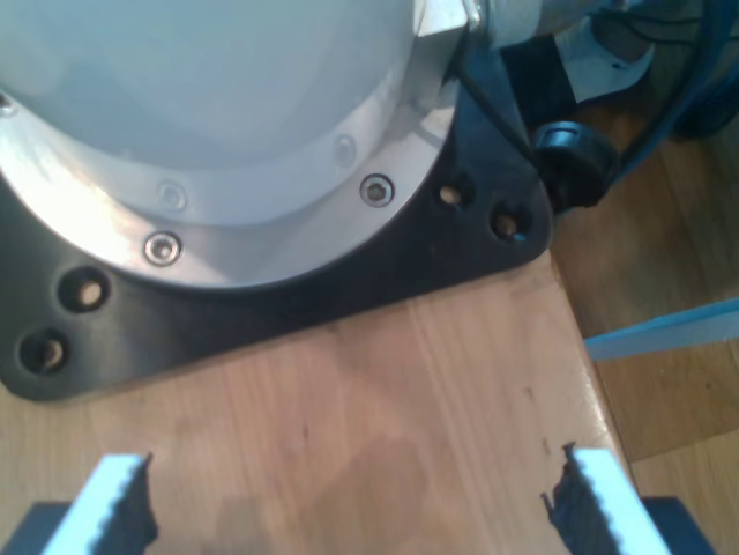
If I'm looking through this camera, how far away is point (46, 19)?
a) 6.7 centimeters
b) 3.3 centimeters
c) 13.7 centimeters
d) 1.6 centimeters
a) 6.7 centimeters
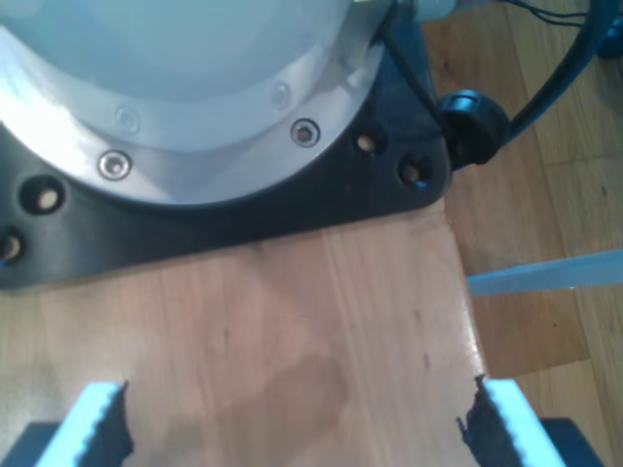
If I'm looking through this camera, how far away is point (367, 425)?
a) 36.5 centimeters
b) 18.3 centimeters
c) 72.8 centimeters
b) 18.3 centimeters
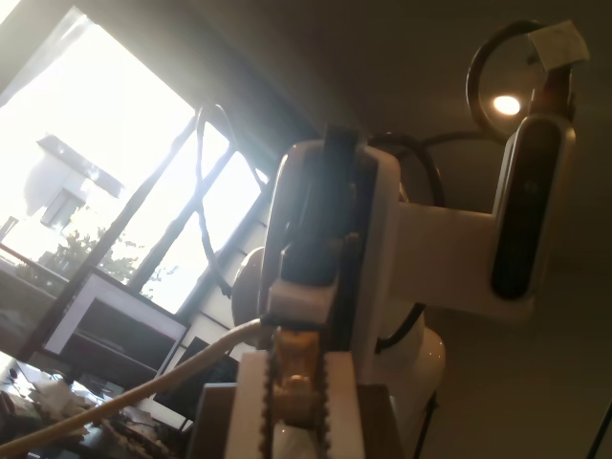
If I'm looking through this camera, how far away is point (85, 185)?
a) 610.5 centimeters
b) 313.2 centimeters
b) 313.2 centimeters
